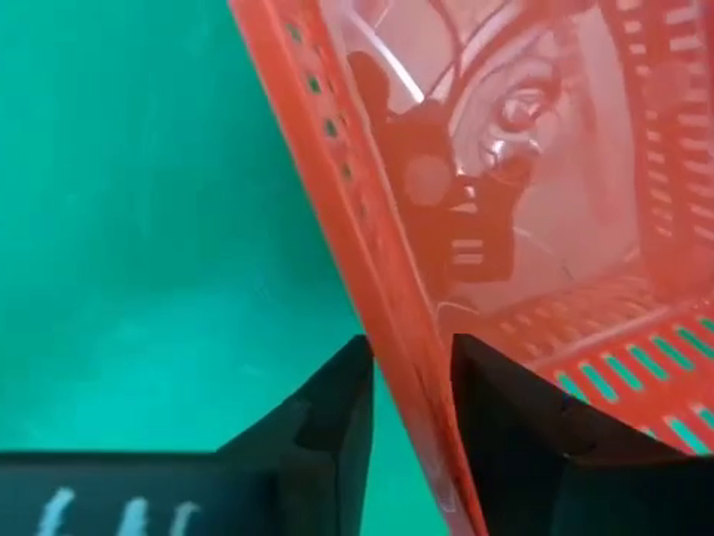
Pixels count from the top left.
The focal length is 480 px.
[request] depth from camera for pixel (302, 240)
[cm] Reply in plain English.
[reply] Its depth is about 12.6 cm.
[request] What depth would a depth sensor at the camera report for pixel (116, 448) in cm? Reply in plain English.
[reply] 13.4 cm, roughly.
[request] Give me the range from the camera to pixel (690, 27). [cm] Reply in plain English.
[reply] Roughly 12.3 cm.
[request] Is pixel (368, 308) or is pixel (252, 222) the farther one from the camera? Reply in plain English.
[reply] It would be pixel (252, 222).
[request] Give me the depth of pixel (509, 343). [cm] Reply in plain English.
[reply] Depth: 13.6 cm.
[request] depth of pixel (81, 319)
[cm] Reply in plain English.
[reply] Close to 12.3 cm.
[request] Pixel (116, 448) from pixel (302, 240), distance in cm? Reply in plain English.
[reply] Looks like 7.9 cm.
